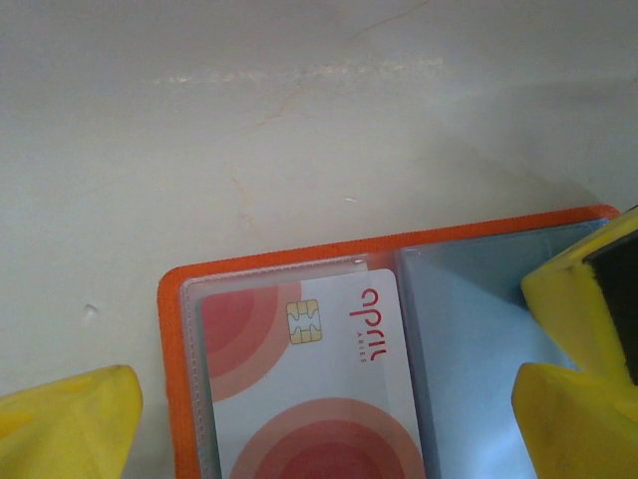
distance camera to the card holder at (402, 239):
12 cm
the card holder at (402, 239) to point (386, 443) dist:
6 cm
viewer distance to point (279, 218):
12 cm
